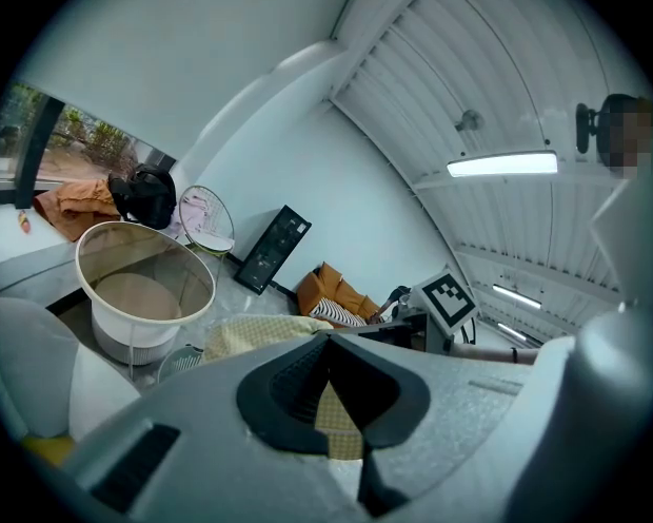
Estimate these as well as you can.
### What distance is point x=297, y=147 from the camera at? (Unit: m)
It's 1.946 m away.

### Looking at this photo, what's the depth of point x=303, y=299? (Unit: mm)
Estimated at 2083 mm.

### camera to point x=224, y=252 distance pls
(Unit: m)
About 1.090 m from the camera.

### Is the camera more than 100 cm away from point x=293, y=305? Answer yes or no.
yes

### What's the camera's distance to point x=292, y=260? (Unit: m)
It's roughly 2.350 m from the lens.

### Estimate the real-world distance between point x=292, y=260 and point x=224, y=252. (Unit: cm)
They're about 128.7 cm apart.

